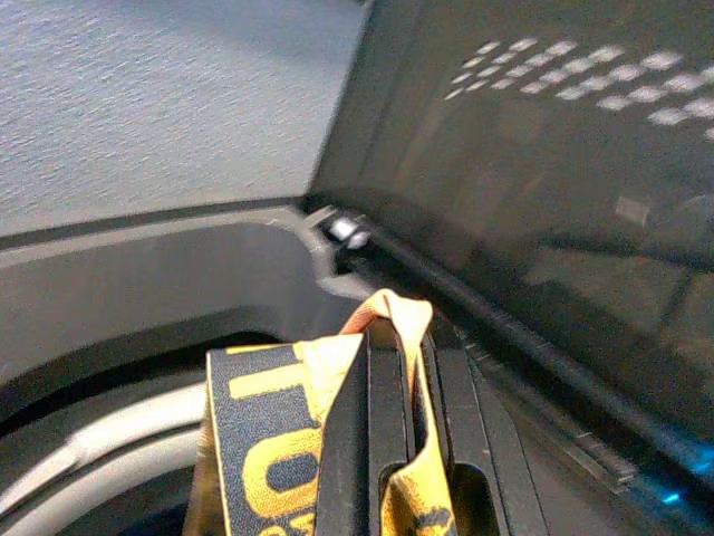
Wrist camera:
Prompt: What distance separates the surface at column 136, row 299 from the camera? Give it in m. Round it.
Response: 0.26 metres

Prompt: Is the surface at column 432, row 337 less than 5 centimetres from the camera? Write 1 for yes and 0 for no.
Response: 0

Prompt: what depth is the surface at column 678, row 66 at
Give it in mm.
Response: 191 millimetres

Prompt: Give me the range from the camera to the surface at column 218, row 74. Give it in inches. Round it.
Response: 17 inches

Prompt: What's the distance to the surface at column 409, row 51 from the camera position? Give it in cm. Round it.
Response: 27 centimetres

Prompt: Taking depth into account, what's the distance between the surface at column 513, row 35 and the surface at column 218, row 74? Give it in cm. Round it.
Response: 30 centimetres

